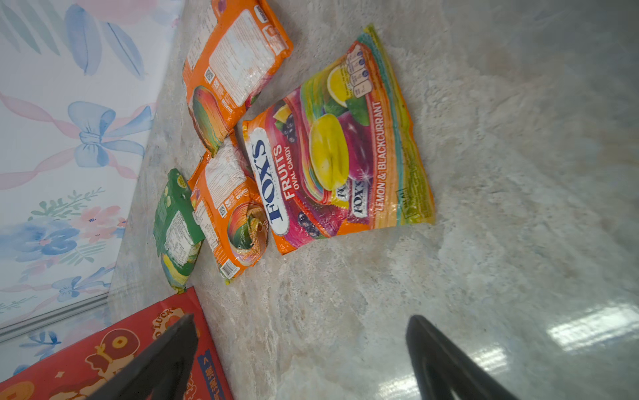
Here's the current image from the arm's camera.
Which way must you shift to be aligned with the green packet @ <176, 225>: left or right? Left.
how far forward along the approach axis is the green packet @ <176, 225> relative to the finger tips Approx. 22.0 centimeters.
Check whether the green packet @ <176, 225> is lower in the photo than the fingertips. No.
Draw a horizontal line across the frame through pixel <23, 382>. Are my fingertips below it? No.
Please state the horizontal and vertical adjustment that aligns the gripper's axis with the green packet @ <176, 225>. 18.2 centimeters left, then 9.2 centimeters down.
